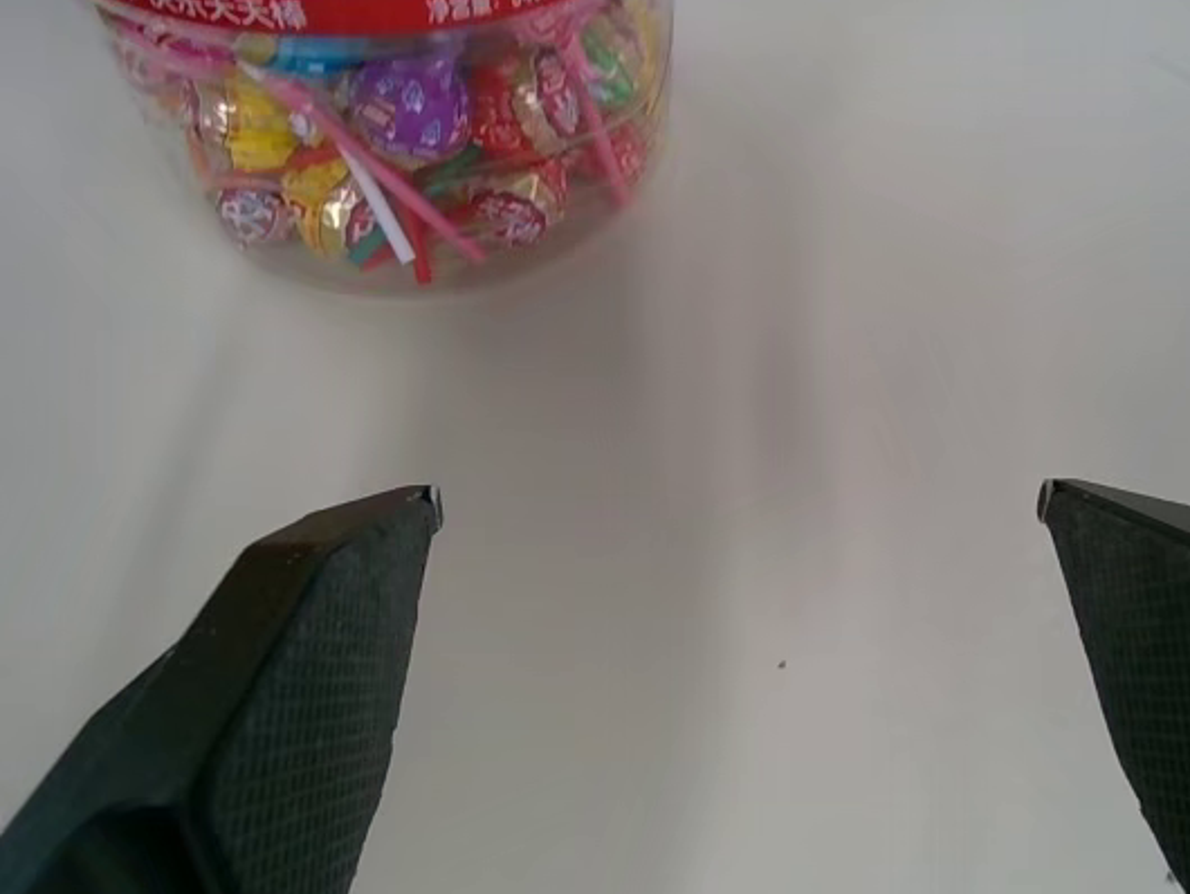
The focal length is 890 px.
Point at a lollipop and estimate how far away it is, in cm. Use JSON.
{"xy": [407, 102], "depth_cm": 16.9}
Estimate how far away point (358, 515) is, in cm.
8.6
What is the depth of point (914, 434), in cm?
21.1
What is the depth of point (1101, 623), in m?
0.09
